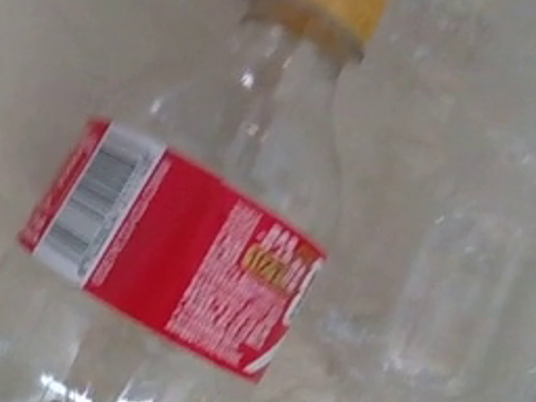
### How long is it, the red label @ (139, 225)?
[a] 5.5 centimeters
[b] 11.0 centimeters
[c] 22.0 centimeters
[a]

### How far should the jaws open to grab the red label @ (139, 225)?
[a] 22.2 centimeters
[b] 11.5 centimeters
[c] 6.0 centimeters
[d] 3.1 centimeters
[d]

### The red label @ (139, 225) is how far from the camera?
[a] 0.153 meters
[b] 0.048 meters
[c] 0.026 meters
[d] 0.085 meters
[a]

